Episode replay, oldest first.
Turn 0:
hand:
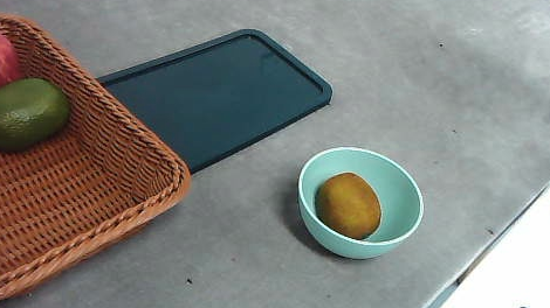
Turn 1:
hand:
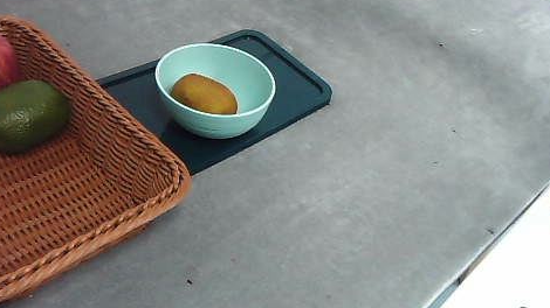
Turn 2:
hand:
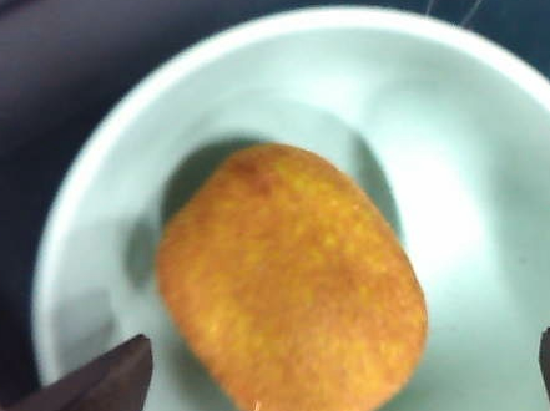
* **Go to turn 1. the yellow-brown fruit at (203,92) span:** 2.6 in.
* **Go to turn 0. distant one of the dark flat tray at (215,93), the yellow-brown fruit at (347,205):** The dark flat tray.
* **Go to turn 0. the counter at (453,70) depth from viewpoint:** 30.6 in.
